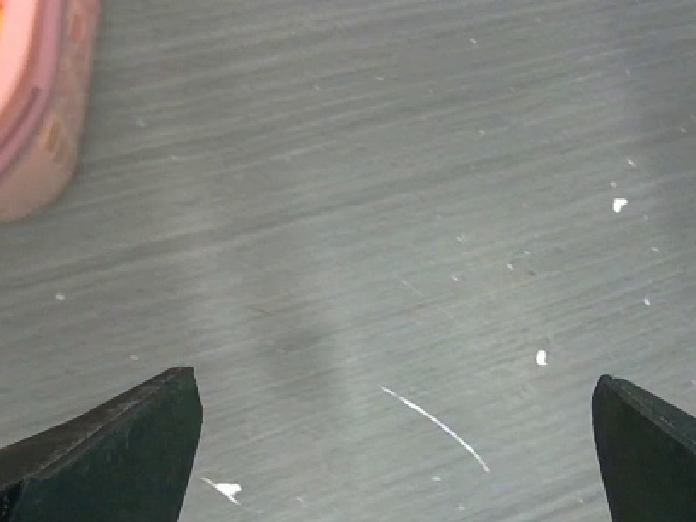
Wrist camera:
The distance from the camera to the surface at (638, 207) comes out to 40 centimeters.
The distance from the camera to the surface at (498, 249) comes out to 38 centimeters.
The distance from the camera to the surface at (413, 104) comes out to 38 centimeters.
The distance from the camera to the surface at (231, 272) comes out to 35 centimeters.
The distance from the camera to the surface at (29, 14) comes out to 18 centimeters.
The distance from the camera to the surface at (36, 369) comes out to 33 centimeters.
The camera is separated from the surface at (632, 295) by 40 centimeters.
